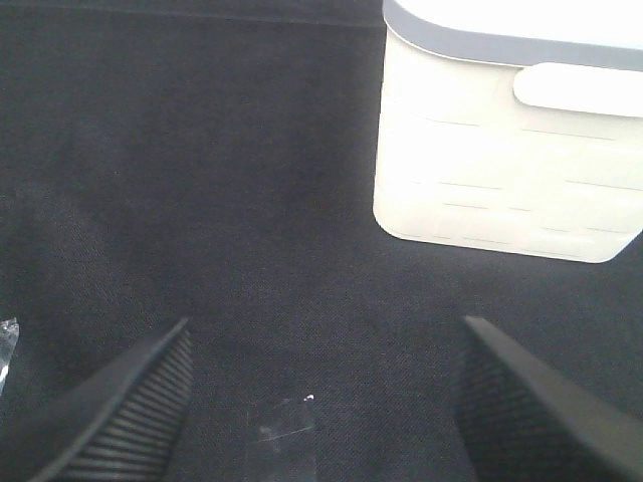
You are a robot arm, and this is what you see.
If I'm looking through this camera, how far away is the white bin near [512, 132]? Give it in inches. 12.5in
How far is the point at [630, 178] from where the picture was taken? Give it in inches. 13.3in
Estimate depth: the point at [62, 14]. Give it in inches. 24.9in
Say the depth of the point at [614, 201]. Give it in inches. 14.1in
